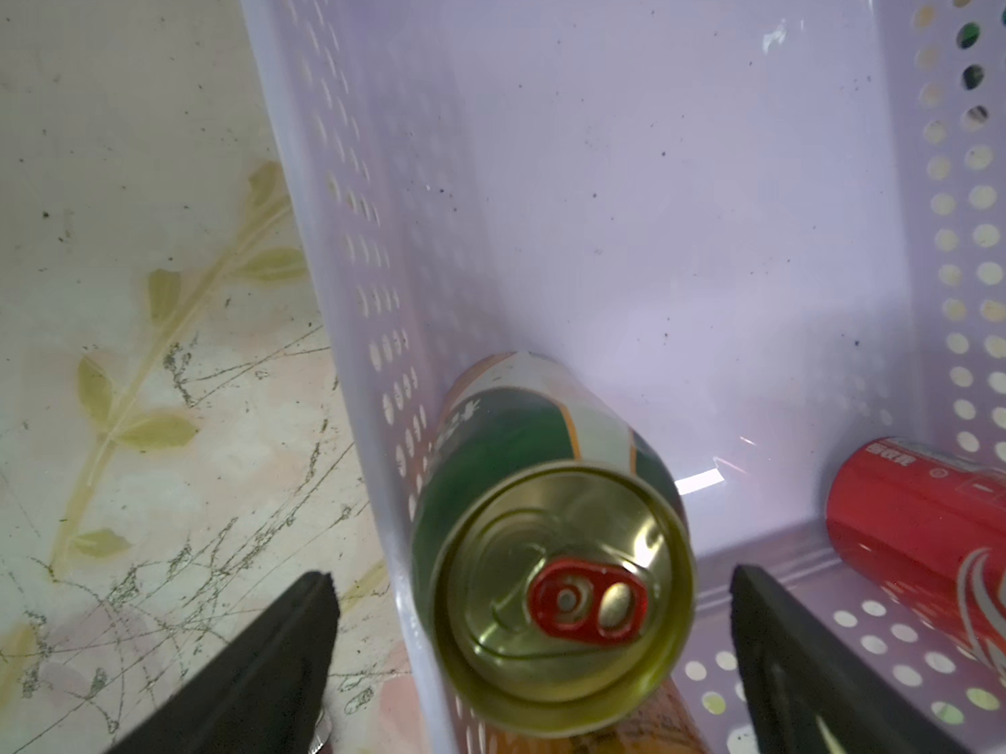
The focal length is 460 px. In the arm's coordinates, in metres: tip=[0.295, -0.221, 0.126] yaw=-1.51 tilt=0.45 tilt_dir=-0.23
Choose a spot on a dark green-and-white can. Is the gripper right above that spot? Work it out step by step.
Dark green-and-white can: pixel (559, 576)
Spot straight below the gripper: (532, 595)
Gap right in the image ≈ 0.004 m
Gap up in the image ≈ 0.007 m
Image right, in the arm's axes = (cos(yaw), sin(yaw)) = (cos(-1.51), sin(-1.51)) = (0.061, -0.998)
Image up, in the arm's axes = (-sin(yaw), cos(yaw)) = (0.998, 0.061)
Move = gap right · image right + gap up · image up = 0.004 · (0.061, -0.998) + 0.007 · (0.998, 0.061) = (0.007, -0.004) m
Target = tip + move = (0.295, -0.221) + (0.007, -0.004) = (0.302, -0.225) m
Distance to move = √(0.007² + (-0.004)²) = 0.008 m
Lined up (within 0.02 m)? 0.008 < 0.02, so yes
